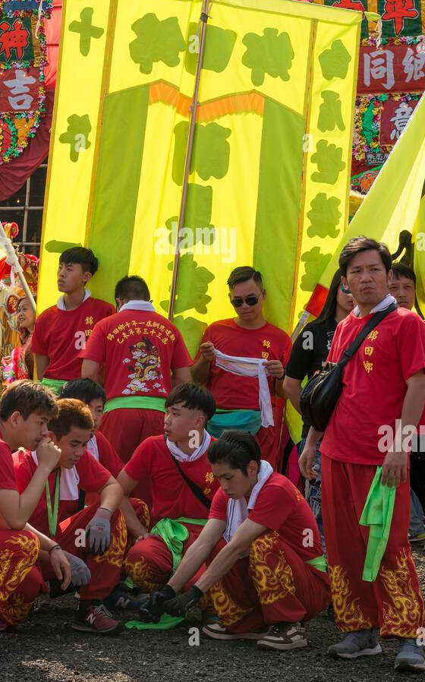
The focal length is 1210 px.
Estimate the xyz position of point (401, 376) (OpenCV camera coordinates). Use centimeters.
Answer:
(59, 11, 378)

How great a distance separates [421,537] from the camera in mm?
6608

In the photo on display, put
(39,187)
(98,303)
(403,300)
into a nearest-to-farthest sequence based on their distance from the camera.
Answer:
(403,300) < (98,303) < (39,187)

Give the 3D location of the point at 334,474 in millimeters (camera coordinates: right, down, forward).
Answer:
(383, 418, 3849)

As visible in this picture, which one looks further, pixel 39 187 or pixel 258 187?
pixel 39 187

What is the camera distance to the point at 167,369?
5.04 meters

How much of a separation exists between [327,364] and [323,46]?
2.36 metres

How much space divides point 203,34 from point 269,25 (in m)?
0.33

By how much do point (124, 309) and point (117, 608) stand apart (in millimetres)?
1316

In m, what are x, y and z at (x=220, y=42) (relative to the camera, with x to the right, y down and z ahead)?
(0.04, -1.45, 5.81)

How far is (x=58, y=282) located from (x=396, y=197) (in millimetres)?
1573

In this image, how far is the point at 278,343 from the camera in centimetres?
533

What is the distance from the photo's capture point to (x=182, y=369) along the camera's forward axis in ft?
16.8

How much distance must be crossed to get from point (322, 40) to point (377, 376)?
258cm

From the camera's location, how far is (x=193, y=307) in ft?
18.7

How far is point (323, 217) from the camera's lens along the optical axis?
576 cm

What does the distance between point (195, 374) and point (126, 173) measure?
1.14 metres

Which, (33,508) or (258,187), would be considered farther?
(258,187)

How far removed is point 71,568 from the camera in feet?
13.2

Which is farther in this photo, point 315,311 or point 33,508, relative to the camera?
point 315,311

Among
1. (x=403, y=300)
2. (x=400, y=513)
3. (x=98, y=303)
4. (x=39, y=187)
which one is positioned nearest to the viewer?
(x=400, y=513)

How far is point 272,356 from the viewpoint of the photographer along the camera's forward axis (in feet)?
17.4

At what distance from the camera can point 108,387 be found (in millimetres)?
5019
